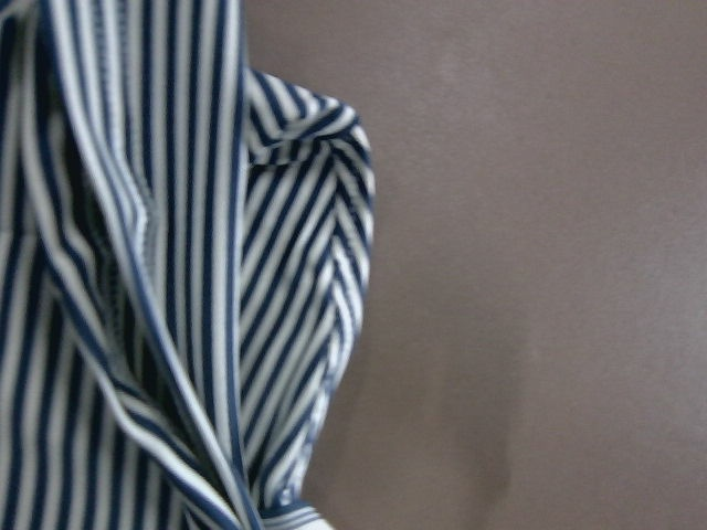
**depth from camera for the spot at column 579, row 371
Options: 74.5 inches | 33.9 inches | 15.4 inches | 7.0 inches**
7.0 inches

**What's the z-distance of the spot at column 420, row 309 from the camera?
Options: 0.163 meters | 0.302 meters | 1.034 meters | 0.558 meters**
0.163 meters

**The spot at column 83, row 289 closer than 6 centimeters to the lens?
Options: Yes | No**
No

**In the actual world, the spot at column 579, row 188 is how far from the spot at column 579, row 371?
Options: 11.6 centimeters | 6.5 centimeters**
6.5 centimeters

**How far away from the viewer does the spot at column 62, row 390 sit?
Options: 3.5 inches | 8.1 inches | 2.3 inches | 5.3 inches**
5.3 inches

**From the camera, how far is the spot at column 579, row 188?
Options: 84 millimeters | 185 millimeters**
185 millimeters

